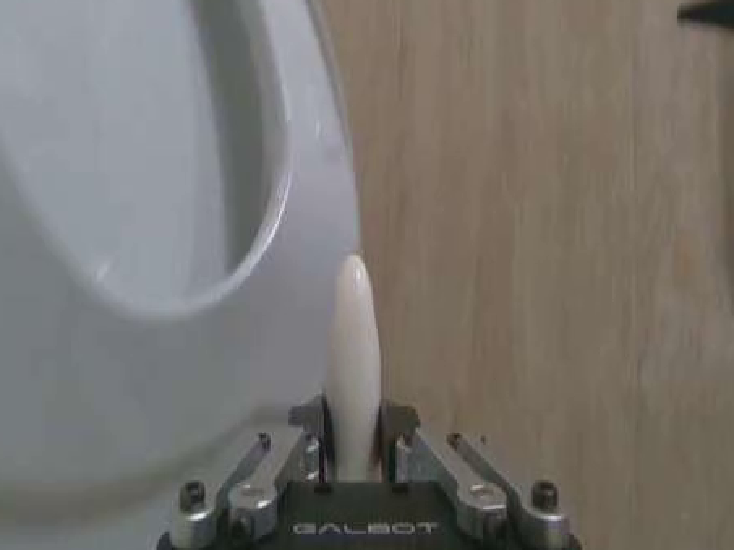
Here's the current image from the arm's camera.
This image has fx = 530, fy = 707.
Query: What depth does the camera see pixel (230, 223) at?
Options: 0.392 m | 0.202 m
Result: 0.392 m
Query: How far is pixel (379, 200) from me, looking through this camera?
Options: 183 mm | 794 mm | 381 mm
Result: 794 mm
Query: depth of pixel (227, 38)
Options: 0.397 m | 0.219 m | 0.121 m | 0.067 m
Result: 0.397 m
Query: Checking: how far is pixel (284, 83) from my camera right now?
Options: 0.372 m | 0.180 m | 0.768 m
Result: 0.372 m
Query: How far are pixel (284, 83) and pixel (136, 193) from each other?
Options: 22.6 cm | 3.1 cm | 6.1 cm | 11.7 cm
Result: 11.7 cm
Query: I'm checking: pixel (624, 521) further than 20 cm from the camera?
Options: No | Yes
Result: Yes
